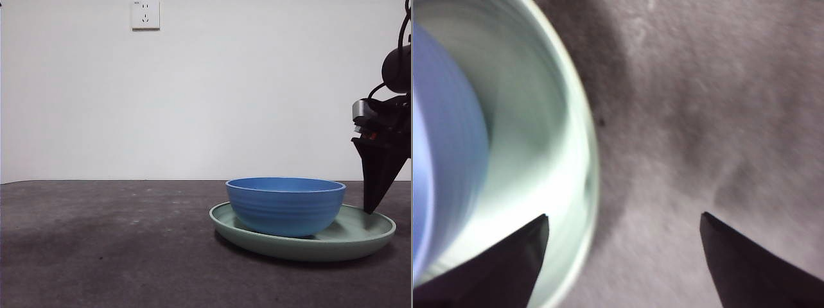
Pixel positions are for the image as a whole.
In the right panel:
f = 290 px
Which way should you move, and how far in each direction, so you point directly at the bowl located at (439,141)? 7 cm left and 4 cm up in the gripper's frame.
